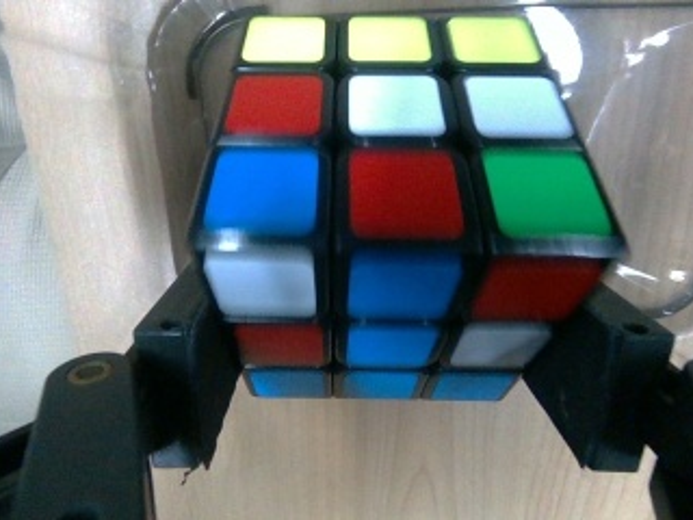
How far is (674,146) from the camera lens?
0.507ft

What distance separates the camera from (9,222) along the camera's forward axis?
0.704ft

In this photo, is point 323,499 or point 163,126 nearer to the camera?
point 163,126

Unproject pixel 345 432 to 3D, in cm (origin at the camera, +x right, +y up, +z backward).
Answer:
(-0.1, -6.7, -18.2)

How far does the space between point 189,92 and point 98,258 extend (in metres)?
0.06

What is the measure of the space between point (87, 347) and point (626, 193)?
0.19 metres

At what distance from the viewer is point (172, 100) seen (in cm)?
13.8

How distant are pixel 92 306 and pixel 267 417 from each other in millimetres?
74

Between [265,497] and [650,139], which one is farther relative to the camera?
[265,497]

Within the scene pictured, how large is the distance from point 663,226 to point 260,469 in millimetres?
172

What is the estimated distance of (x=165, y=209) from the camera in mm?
148

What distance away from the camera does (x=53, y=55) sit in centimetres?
13.2

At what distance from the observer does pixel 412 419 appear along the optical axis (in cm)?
18.3

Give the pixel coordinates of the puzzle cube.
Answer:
(382, 206)

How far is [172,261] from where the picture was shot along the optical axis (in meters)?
0.15

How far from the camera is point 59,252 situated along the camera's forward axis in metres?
0.15

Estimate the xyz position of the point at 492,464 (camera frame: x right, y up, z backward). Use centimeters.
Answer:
(5.9, -8.3, -19.3)

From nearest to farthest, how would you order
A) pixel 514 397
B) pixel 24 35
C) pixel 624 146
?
pixel 24 35, pixel 624 146, pixel 514 397
